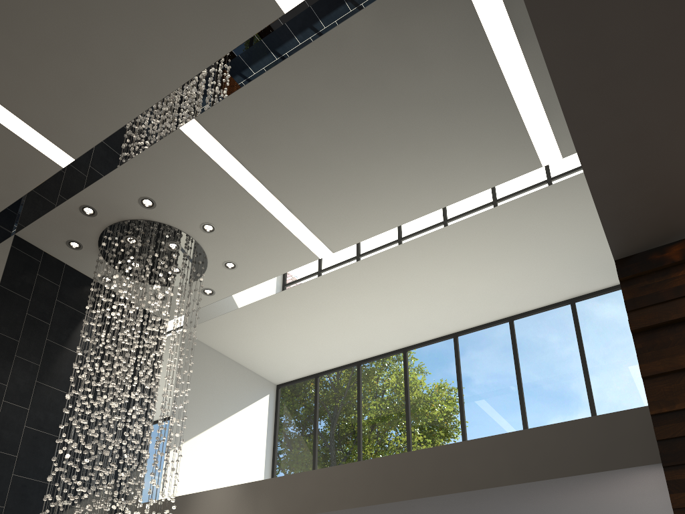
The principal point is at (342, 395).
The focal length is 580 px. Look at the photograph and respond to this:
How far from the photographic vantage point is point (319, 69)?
4919mm

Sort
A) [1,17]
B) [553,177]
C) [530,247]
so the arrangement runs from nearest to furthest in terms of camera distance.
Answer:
[1,17]
[553,177]
[530,247]

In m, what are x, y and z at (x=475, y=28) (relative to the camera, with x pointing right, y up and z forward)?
(1.06, 2.92, 4.59)

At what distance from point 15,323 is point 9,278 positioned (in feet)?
1.77

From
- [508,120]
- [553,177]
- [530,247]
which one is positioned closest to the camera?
[508,120]

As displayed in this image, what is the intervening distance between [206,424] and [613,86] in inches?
312

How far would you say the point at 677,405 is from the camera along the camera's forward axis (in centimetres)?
196

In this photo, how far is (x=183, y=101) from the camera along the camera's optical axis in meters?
5.21

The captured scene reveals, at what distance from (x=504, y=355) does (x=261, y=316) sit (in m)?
3.58

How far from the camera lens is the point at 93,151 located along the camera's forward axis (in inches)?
225

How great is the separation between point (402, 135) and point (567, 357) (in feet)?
12.7

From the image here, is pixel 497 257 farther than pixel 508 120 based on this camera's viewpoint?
Yes

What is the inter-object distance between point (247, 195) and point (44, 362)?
311 centimetres

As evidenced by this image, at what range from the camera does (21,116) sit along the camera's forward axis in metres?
5.36

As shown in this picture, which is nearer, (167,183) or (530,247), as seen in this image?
(167,183)

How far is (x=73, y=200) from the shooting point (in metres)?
6.34

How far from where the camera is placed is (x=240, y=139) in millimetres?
5584

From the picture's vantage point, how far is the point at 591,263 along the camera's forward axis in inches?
288

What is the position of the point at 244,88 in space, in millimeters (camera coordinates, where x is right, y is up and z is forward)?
(-864, 2705, 5085)

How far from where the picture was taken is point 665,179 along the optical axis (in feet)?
6.16

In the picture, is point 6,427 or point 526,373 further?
point 526,373

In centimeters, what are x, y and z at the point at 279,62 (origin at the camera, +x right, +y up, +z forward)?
(-53, 281, 486)

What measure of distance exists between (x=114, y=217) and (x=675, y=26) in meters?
6.29
